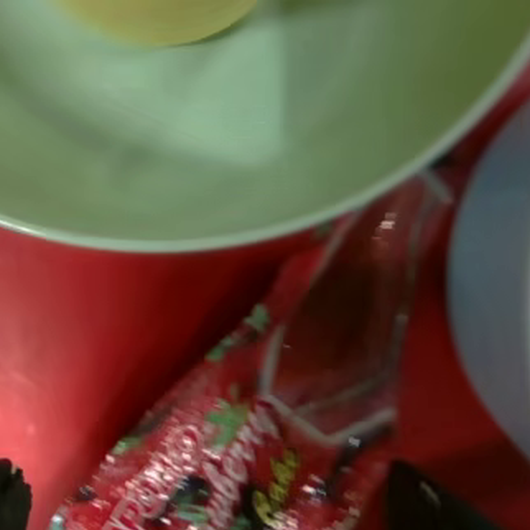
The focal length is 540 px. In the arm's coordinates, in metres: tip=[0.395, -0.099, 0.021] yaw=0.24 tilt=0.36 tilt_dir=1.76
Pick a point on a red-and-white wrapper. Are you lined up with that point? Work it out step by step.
Red-and-white wrapper: at (221, 478)
Spot straight below the gripper: (199, 437)
Gap right in the image ≈ 0.005 m
Gap up in the image ≈ -0.009 m
Image right, in the arm's axes = (cos(yaw), sin(yaw)) = (cos(0.24), sin(0.24)) = (0.971, 0.238)
Image up, in the arm's axes = (-sin(yaw), cos(yaw)) = (-0.238, 0.971)
Move = gap right · image right + gap up · image up = 0.005 · (0.971, 0.238) + (-0.009) · (-0.238, 0.971) = (0.007, -0.008) m
Goal = tip + move = (0.395, -0.099) + (0.007, -0.008) = (0.402, -0.107) m
Length of the move = √(0.007² + (-0.008)²) = 0.011 m
Lined up (within 0.02 m)? 0.011 < 0.02, so yes
